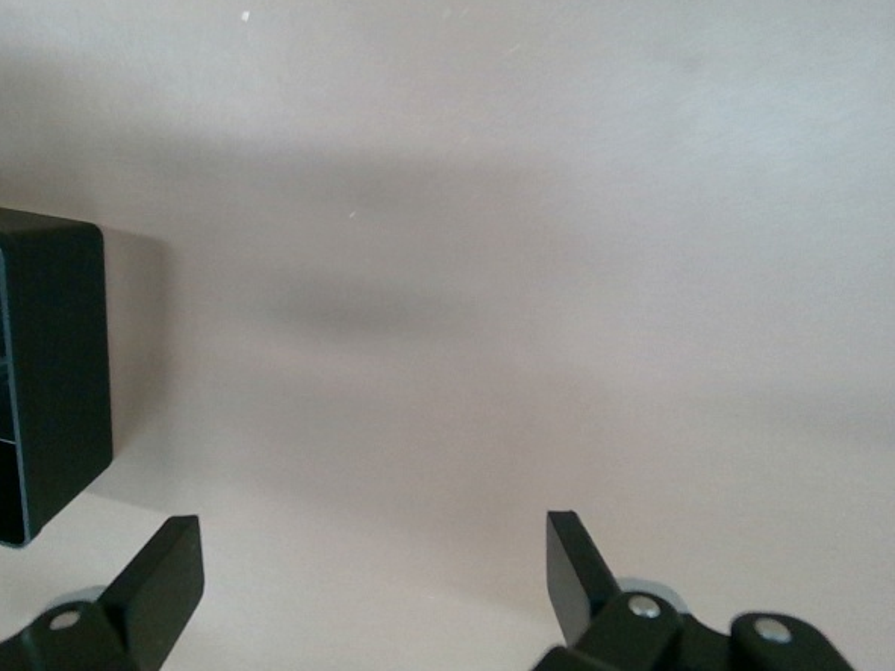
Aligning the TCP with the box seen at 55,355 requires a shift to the left.
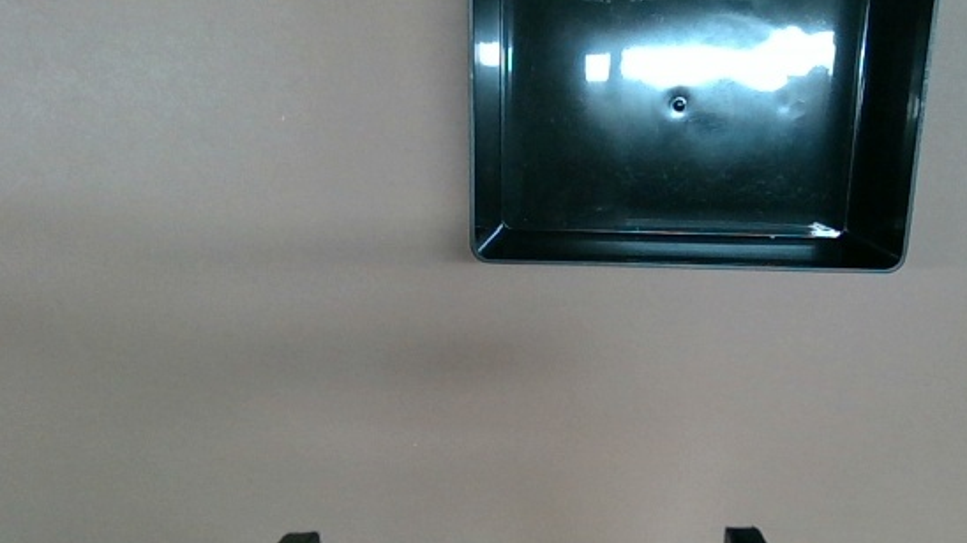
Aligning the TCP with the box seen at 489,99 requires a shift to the left.
